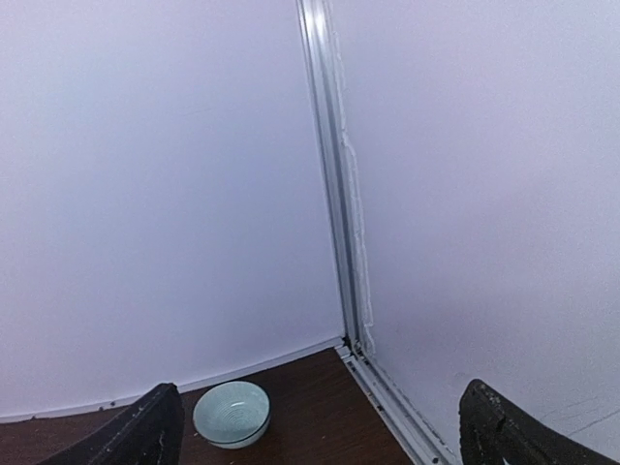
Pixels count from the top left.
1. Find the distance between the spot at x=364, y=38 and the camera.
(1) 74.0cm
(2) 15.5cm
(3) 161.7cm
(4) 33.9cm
(4)
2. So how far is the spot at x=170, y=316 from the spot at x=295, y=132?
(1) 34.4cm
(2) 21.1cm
(1)
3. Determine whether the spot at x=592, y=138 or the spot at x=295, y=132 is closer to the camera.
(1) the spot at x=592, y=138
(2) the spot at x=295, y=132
(1)
